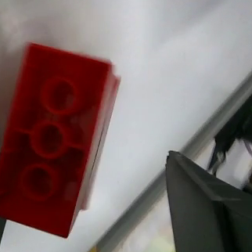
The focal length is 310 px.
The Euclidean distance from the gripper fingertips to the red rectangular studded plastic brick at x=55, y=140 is 3.9 centimetres.
